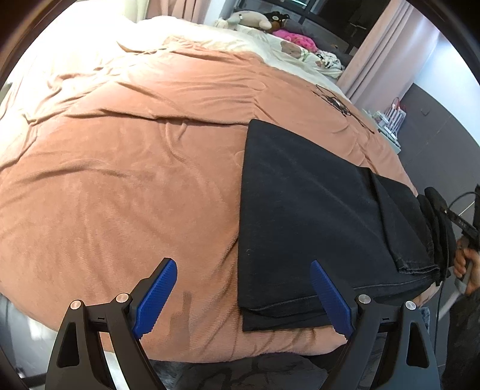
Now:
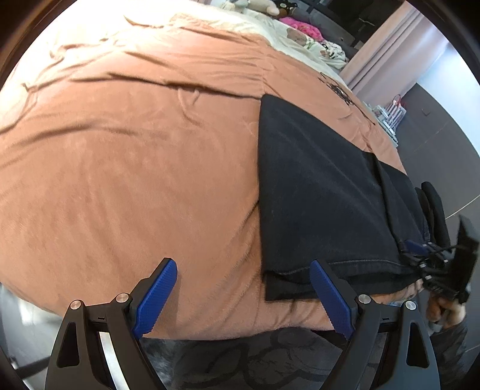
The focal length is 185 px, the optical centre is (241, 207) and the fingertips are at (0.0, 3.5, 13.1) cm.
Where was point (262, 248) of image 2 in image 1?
[238, 285]
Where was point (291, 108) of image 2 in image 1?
[278, 132]
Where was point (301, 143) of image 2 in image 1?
[286, 171]
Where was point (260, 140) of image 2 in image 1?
[243, 171]
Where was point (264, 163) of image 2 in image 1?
[245, 197]
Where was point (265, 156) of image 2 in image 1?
[246, 189]
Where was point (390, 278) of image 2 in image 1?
[384, 299]
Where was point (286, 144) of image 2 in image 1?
[268, 174]
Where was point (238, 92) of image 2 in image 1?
[225, 120]
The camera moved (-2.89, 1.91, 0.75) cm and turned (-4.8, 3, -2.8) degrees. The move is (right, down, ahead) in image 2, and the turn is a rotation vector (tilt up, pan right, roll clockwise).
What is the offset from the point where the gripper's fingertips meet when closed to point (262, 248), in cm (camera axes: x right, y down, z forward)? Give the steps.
In image 1: (238, 285)
Lens distortion: small
Without the rotation = (238, 285) rotated by (4.8, -3, 2.8) degrees = (225, 267)
Parallax in x = 225 - 262 = -37 px
Pixels from centre = 225 - 241 = -16 px
Depth = (focal length * move right - pixels from centre * move ahead) / parallax = (185 * (-2.89) - (-16) * 0.75) / (-37) = (-534.65 - (-12)) / (-37) = -522.65 / (-37) = 14.1 cm
Right of the camera = (x - centre x) * depth / focal length = (262 - 241) * 14.1 / 185 = 1.6 cm
Down from the camera = (y - centre y) * depth / focal length = (248 - 207) * 14.1 / 185 = 3.1 cm
Offset = (right, down, depth) - fingertips = (1.6, 3.1, 14.1) - (0.0, 3.5, 13.1) = (1.6, -0.4, 1.0) cm
If I closed now, would that point be between the fingertips? maybe
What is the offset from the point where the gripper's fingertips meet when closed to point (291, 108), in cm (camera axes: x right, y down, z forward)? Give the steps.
In image 1: (278, 132)
Lens distortion: too large to triangulate
Depth ≈ 26.6 cm
Right of the camera ≈ 8.2 cm
Down from the camera ≈ -16.3 cm
Offset = (right, down, depth) - fingertips = (8.2, -16.3, 26.6) - (0.0, 3.5, 13.1) = (8.2, -19.8, 13.5) cm
If I closed now, would that point be between the fingertips? no
